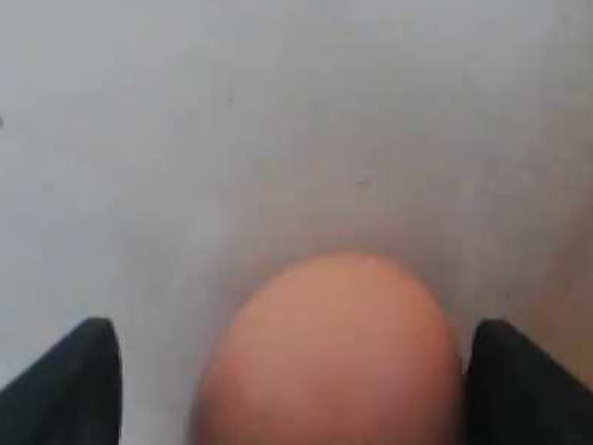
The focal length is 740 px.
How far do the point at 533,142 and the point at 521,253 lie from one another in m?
0.021

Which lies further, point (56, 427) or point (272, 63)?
point (272, 63)

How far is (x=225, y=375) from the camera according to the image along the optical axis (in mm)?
113

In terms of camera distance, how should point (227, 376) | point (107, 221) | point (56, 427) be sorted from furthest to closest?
point (107, 221), point (227, 376), point (56, 427)

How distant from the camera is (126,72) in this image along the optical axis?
123 millimetres

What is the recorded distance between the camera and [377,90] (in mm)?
123

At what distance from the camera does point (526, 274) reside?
134mm

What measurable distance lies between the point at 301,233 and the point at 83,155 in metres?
0.040

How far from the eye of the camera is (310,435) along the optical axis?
10.4 cm

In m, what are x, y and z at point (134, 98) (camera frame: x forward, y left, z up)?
(0.125, 0.027, 0.021)

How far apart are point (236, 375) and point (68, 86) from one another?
2.19 inches

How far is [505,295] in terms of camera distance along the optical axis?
0.136 meters

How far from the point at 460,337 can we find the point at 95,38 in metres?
0.084

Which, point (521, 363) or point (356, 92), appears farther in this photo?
point (356, 92)

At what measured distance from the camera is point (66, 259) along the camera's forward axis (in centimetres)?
13.7

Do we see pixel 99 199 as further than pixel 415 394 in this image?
Yes

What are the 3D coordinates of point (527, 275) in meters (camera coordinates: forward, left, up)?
(0.135, -0.042, -0.010)

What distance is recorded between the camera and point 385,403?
106 mm

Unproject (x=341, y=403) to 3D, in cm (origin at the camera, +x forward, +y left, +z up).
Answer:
(10.6, -0.6, -2.5)

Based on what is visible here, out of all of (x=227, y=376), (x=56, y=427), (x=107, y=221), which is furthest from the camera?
(x=107, y=221)

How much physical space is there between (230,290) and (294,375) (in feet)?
0.112

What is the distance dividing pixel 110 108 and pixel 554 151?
0.076 meters

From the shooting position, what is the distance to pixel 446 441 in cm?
11.2
